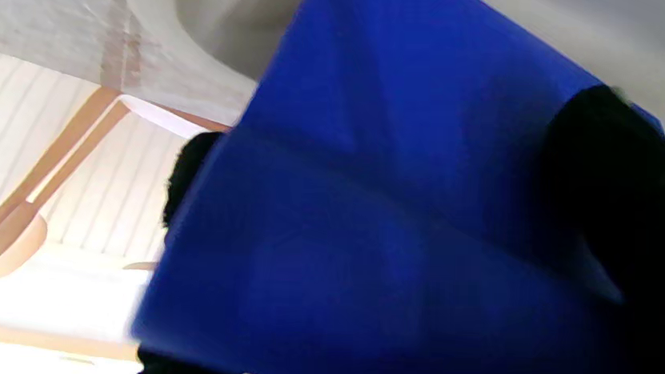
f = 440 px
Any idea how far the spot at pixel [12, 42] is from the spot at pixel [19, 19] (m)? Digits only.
0.053
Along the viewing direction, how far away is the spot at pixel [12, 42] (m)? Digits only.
0.303
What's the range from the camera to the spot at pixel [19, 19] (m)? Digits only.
0.260
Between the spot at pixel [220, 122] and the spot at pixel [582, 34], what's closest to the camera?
spot at pixel [582, 34]
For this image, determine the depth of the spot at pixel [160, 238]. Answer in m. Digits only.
0.339
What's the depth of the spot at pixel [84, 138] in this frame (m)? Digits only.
0.339
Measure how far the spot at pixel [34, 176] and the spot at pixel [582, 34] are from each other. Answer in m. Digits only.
0.343
